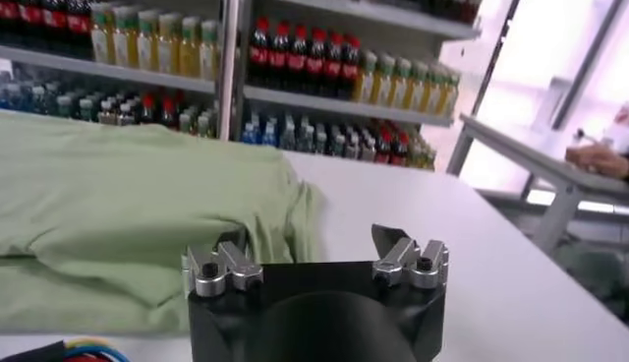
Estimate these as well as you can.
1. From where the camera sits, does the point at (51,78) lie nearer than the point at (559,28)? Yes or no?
yes
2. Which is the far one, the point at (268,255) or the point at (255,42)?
the point at (255,42)
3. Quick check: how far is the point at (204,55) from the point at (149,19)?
approx. 0.7 feet
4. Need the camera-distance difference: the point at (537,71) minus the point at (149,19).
approx. 2.6 feet
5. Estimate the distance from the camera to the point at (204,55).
approx. 3.9 feet
